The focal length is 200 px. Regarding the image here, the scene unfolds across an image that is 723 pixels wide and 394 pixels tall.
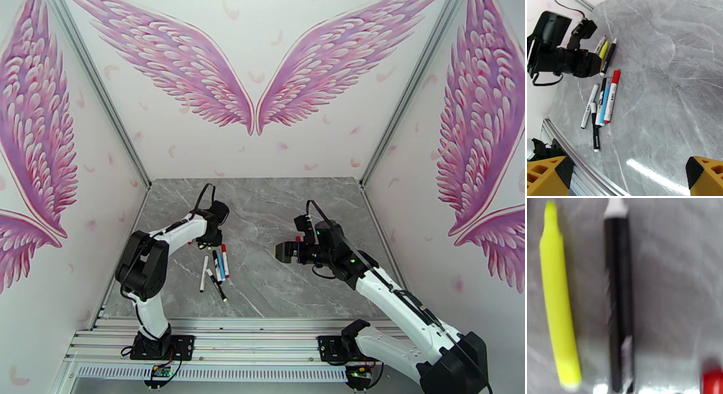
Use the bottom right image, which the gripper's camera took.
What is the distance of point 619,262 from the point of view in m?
0.105

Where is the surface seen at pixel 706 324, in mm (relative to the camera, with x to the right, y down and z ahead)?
(50, 17, 115)

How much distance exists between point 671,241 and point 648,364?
0.253 ft

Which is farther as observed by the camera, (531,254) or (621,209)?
(531,254)

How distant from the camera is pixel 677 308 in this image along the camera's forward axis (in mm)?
117

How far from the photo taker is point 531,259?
0.128 m

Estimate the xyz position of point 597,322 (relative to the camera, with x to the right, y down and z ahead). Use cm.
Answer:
(-1.7, 1.7, 12.6)

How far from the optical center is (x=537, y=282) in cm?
12.9

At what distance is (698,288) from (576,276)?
75 mm

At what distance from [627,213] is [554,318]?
0.246 ft

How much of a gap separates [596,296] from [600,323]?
1.7 centimetres

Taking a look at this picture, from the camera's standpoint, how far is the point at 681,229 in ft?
0.365

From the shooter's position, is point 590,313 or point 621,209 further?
point 590,313

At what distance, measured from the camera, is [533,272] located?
12.9cm

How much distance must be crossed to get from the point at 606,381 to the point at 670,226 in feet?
0.353

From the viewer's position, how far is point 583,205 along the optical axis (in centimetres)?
11.8

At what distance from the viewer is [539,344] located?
135 mm

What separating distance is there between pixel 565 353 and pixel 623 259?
67 millimetres

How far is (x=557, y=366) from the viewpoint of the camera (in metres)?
0.120

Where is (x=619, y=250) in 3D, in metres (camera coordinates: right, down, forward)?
(-0.003, -0.024, 0.105)
